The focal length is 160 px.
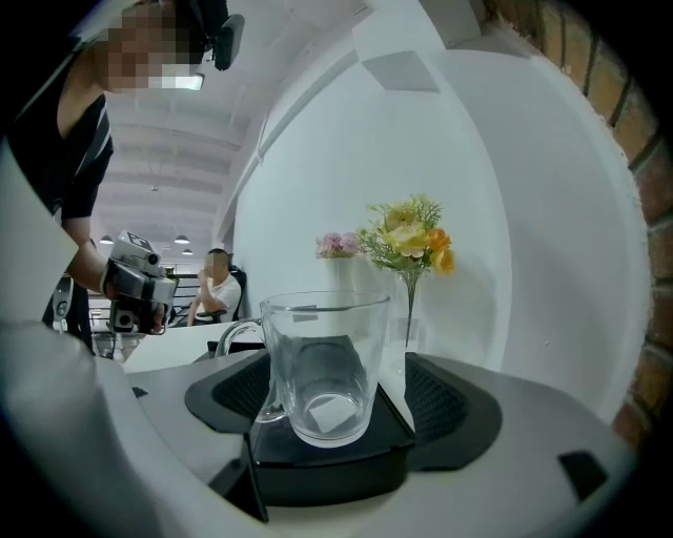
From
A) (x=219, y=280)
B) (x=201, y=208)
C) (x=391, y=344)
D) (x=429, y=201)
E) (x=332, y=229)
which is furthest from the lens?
(x=201, y=208)

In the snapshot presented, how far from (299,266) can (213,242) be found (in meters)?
5.214

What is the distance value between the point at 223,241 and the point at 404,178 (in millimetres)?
5394

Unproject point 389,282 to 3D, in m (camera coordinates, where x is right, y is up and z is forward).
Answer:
(0.135, -0.028, 0.388)

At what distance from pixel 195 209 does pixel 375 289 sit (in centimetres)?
515.3

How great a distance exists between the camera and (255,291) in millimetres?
1155

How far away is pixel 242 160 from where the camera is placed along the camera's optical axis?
184.1cm

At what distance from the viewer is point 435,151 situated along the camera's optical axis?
29.3 centimetres

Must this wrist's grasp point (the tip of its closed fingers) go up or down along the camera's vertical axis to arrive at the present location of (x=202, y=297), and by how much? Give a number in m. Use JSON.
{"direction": "down", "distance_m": 0.152}

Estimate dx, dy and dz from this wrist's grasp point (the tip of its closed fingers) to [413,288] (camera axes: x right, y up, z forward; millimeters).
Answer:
(155, 20, 177)

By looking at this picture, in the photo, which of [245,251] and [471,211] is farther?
[245,251]

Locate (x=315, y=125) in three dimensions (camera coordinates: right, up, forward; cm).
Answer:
(-10.6, 77.1, 65.9)

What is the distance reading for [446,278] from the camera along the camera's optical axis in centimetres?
28.4

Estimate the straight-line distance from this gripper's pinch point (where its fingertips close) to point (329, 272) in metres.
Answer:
0.308

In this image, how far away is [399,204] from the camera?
0.260m

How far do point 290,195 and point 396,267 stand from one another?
0.734m

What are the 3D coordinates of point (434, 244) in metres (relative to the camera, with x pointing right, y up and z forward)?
(0.140, 0.038, 0.202)

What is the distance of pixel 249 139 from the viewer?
5.671ft

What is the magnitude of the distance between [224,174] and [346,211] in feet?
15.090

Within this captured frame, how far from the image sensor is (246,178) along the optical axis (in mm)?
1587

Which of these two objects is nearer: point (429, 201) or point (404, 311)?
point (429, 201)

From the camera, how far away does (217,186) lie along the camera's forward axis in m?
3.511

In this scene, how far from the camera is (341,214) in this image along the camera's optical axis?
0.514 metres

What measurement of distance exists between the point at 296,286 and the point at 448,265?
2.031ft

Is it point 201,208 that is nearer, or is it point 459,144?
point 459,144

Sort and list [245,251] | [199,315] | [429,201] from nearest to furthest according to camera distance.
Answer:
[429,201], [199,315], [245,251]

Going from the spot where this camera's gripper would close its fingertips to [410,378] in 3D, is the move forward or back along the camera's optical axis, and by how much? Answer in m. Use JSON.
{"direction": "back", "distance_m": 0.035}
